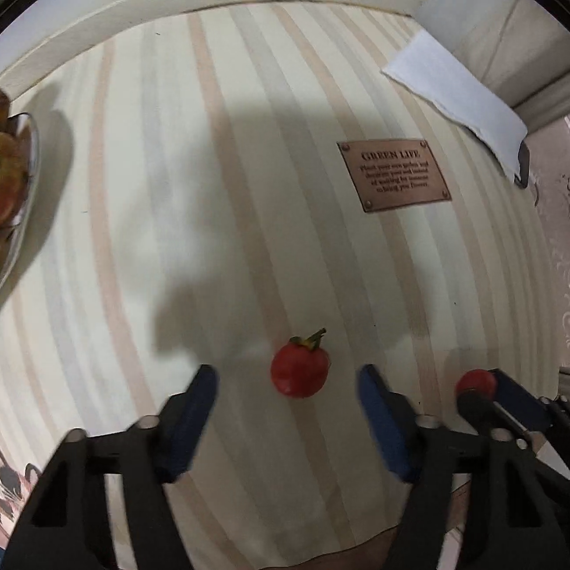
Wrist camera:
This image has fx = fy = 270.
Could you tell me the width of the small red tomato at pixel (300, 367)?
28 millimetres.
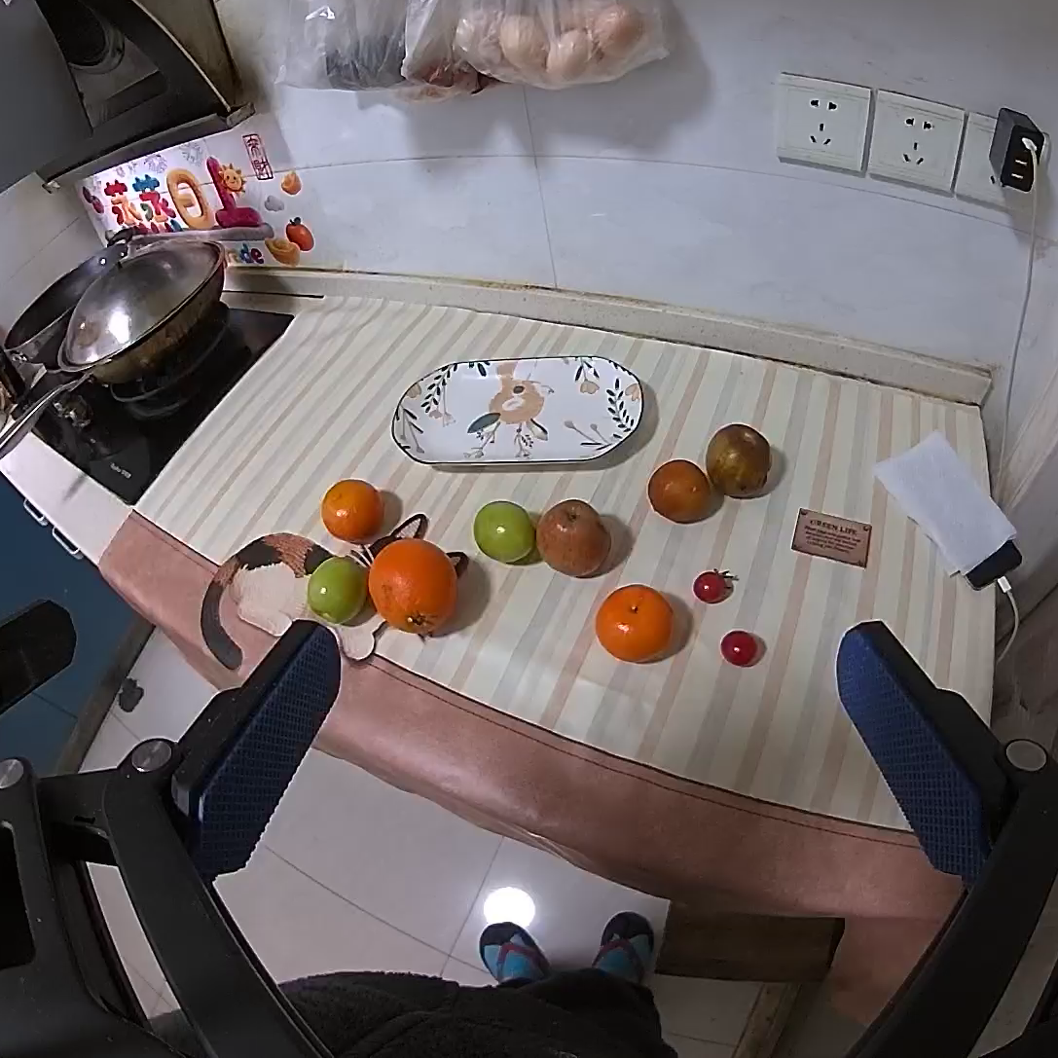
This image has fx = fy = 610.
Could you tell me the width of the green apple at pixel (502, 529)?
55 millimetres.
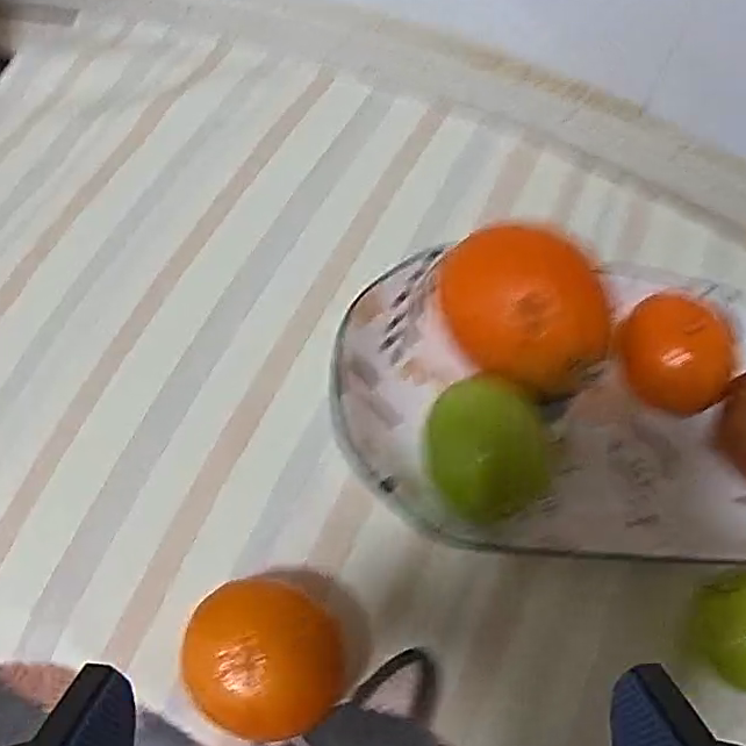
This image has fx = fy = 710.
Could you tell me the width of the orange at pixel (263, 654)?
61 millimetres.
